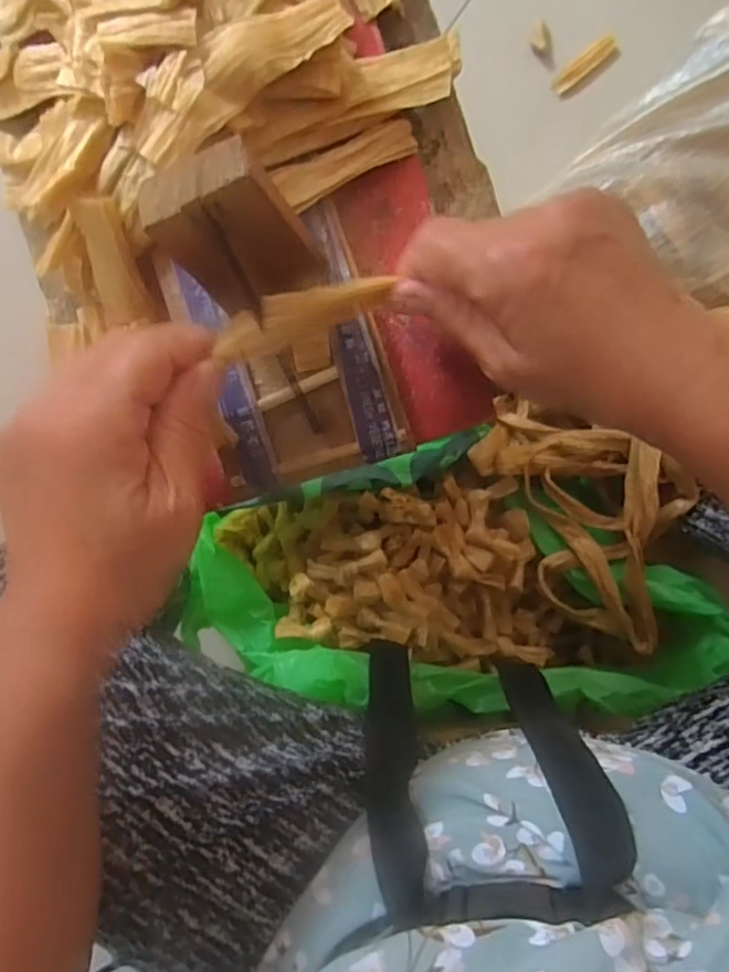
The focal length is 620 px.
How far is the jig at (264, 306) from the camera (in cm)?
25.2
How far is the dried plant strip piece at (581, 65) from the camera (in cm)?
70.2
